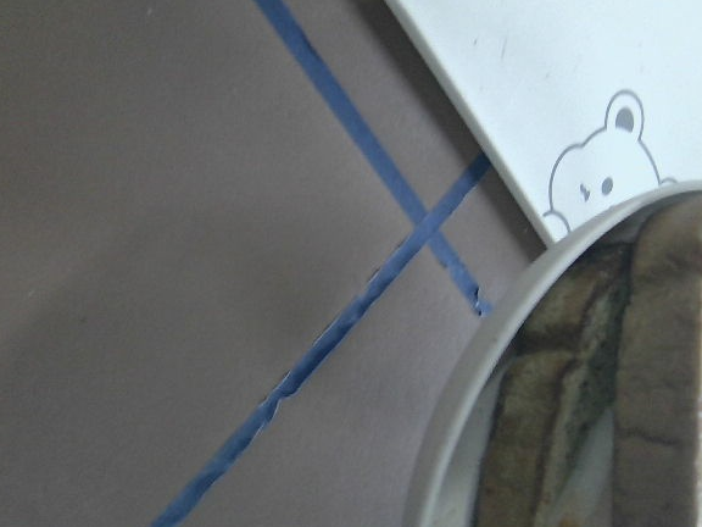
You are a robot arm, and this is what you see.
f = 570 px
From this vantage point, how far off is the spot at pixel [131, 370]? No need to be exact.
Estimated at 216mm.
Give me the depth of the spot at pixel [501, 469]. No need to be exact.
Approximately 155mm.
which is deeper the spot at pixel [170, 217] or the spot at pixel [655, 20]
The spot at pixel [655, 20] is further.
